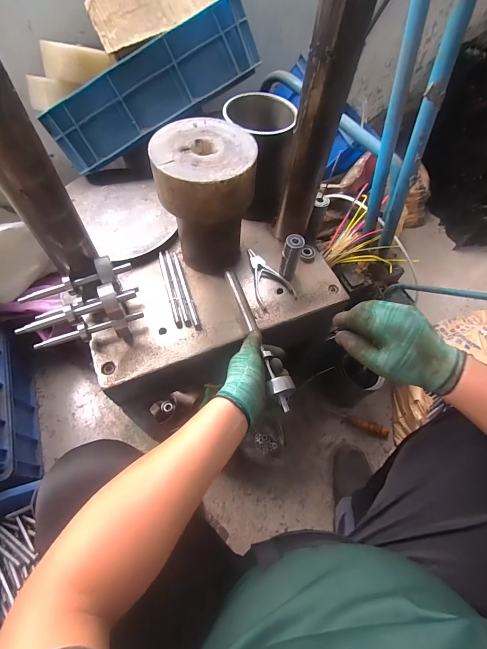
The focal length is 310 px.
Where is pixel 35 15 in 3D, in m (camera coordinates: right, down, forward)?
(-0.432, -0.640, 0.650)

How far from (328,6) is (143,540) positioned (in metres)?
0.598

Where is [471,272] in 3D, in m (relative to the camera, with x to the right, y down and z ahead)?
(0.898, -0.206, 1.234)

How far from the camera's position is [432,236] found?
1.235 m

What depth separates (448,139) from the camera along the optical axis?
3.751 feet

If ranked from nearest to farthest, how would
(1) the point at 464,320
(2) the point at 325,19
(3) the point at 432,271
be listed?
(2) the point at 325,19 < (1) the point at 464,320 < (3) the point at 432,271

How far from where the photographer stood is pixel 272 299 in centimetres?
57.1

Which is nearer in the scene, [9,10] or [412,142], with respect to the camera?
[412,142]

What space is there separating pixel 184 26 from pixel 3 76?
0.427 m

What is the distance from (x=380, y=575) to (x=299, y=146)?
1.835ft

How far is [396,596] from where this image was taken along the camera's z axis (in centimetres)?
29.6

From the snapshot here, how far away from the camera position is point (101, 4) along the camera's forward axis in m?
0.543

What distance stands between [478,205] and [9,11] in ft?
4.833

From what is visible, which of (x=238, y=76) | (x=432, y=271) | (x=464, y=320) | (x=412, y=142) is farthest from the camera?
(x=432, y=271)

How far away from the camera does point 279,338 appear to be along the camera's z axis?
35.99 inches

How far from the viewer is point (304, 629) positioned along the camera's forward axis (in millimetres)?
268

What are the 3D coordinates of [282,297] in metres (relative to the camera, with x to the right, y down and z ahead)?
(0.072, -0.050, 0.576)

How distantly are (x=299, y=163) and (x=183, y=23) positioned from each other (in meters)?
0.346

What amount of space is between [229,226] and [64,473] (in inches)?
17.91

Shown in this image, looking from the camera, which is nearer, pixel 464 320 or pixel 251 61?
pixel 251 61

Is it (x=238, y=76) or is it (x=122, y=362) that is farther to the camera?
(x=238, y=76)

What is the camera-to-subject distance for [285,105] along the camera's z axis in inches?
22.62

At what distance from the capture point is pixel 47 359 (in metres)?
0.936
